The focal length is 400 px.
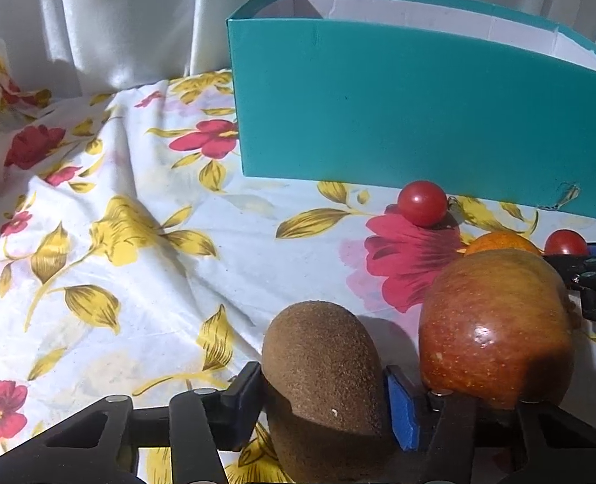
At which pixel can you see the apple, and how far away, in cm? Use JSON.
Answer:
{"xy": [495, 326], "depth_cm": 10.1}

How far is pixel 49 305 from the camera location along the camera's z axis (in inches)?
7.73

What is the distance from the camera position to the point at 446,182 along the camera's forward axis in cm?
25.2

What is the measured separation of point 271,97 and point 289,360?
0.538ft

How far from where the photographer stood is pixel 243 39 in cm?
20.8

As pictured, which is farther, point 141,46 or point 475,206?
point 141,46

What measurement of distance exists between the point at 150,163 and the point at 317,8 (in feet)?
0.753

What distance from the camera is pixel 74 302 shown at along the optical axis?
197 millimetres

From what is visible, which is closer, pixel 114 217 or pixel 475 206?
pixel 114 217

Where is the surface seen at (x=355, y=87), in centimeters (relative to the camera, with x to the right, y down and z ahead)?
(3.2, -8.9, 21.8)

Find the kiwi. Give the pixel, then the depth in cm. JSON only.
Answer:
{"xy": [326, 380], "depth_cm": 12.0}

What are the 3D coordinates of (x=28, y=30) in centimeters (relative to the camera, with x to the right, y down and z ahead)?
(-32.0, -25.8, 34.9)

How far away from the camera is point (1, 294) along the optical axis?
0.203 metres

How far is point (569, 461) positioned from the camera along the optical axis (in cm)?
5.5

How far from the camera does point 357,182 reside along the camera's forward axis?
0.265 metres

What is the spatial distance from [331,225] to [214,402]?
15.0 cm

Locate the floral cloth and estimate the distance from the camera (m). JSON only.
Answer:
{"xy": [115, 267], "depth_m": 0.212}

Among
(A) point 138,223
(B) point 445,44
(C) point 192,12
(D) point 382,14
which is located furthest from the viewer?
(C) point 192,12

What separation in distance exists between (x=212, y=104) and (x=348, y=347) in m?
0.313

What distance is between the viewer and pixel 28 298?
0.656 ft
